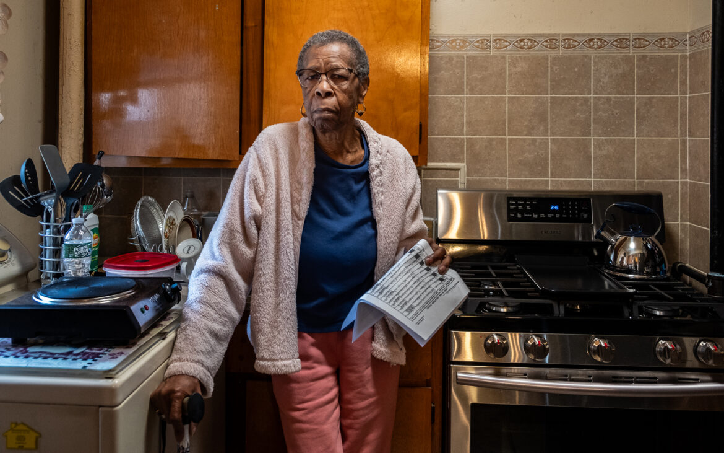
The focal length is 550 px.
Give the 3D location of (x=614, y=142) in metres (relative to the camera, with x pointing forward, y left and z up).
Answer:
(2.14, -0.98, 0.32)

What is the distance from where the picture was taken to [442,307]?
1.26 meters

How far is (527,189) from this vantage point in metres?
2.16

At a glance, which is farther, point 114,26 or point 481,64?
point 481,64

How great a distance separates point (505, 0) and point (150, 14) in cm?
130

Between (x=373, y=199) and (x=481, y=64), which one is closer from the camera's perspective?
(x=373, y=199)

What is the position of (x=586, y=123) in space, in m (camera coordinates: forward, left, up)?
(2.15, -0.87, 0.40)

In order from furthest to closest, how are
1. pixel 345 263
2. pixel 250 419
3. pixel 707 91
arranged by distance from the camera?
pixel 707 91 > pixel 250 419 > pixel 345 263

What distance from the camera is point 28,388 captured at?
93cm

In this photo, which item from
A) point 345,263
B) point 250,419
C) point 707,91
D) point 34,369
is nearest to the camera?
point 34,369

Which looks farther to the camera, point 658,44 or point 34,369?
point 658,44

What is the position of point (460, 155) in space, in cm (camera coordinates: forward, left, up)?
(218, -39, 28)

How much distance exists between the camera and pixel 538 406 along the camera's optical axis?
1.49 m

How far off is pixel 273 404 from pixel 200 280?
601 mm

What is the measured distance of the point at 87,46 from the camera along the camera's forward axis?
5.59 feet

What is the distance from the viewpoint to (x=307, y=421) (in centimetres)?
129

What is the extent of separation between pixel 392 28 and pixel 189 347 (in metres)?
1.20

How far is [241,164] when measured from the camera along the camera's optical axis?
1.31m

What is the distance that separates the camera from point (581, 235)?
2012 millimetres

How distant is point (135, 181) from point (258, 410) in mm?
1080

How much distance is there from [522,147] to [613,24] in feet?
1.88

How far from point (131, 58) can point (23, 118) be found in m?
0.36

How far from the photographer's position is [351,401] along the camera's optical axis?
4.46 feet
